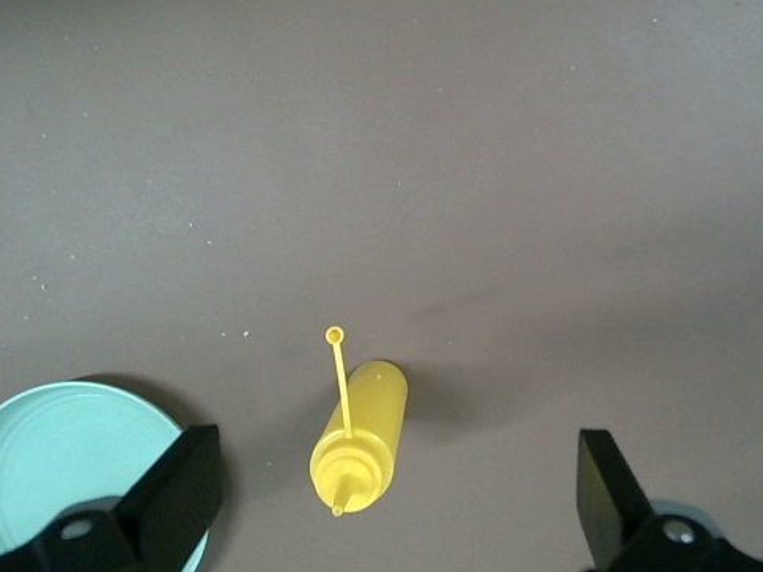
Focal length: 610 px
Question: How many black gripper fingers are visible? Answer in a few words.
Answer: Two gripper fingers

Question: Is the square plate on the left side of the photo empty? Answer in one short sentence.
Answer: The plate on the left isn't square, it's round.

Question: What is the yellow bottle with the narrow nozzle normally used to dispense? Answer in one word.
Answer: Sauce

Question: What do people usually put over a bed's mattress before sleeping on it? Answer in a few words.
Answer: A bed sheet

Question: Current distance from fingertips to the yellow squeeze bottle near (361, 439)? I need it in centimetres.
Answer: 19.4

